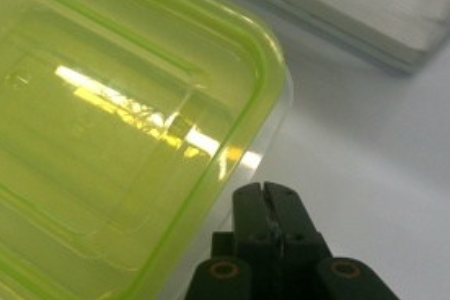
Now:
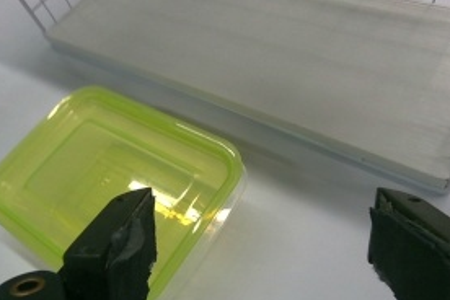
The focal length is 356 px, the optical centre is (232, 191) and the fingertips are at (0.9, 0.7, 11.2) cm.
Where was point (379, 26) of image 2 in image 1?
out of view
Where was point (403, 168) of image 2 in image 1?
[365, 32]
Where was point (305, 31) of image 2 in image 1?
out of view
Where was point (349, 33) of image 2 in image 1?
out of view
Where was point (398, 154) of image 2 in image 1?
[362, 9]
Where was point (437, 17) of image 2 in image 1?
out of view
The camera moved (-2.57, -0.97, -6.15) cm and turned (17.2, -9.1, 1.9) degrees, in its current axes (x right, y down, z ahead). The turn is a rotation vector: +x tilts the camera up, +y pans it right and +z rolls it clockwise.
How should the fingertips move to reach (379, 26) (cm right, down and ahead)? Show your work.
Match in image 1: out of view, so can't triangulate
Depth by eye ≈ 28.1 cm
Right of the camera ≈ 11.7 cm
Down from the camera ≈ -13.2 cm
From the fingertips = (right, down, depth) − fingertips = (11.7, -13.2, 28.1) − (0.9, 0.7, 11.2) = (10.8, -13.9, 16.9) cm
Between the fingers? no
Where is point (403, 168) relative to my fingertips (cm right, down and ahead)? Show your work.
Match in image 1: (365, 32)
Lens distortion: small
With the camera's turn undone = (365, 32) rotated by (-17.2, 9.1, -1.9) degrees = (416, 137)
Disparity in y = 137 − 168 = -31 px
Pixels from centre = 137 − 191 = -54 px
Depth = (focal length × move down − pixels from centre × move ahead) ÷ disparity = (356 × (-0.97) − (-54) × (-6.15)) ÷ (-31) = (-345.32 − 332.1) ÷ (-31) = -677.42 ÷ (-31) = 21.9 cm
Right of the camera = (x − centre x) × depth ÷ focal length = (403 − 232) × 21.9 ÷ 356 = 10.5 cm
Down from the camera = (y − centre y) × depth ÷ focal length = (168 − 191) × 21.9 ÷ 356 = -1.4 cm
From the fingertips = (right, down, depth) − fingertips = (10.5, -1.4, 21.9) − (0.9, 0.7, 11.2) = (9.6, -2.1, 10.7) cm
Between the fingers? no
